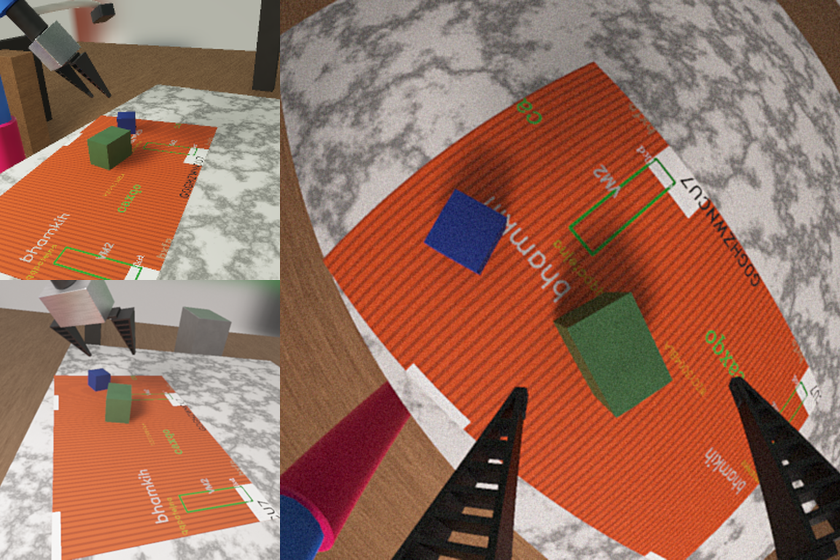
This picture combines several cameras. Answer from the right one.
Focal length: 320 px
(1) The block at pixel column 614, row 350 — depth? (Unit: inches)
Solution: 8.6 in from the camera.
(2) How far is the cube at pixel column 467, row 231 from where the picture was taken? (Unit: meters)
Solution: About 0.215 m from the camera.
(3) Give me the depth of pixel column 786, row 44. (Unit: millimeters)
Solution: Looks like 361 mm.
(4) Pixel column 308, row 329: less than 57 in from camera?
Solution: yes
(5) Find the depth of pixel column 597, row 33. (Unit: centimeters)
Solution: Close to 28.8 cm.
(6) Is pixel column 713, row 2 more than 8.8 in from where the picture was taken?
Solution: yes
